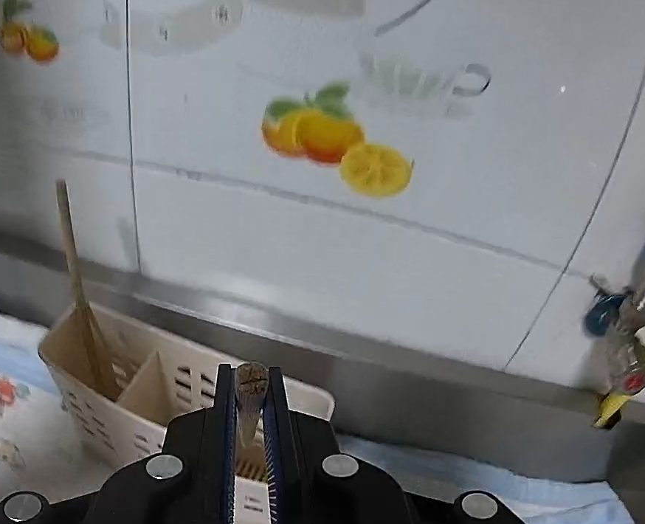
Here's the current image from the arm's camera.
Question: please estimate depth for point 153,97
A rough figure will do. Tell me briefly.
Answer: Around 11 in.

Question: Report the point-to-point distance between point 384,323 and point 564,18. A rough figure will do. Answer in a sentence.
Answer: My estimate is 10 in.

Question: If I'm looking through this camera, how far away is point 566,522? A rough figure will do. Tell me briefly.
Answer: Somewhere near 14 in.

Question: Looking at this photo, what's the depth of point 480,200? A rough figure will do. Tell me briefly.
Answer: Roughly 11 in.

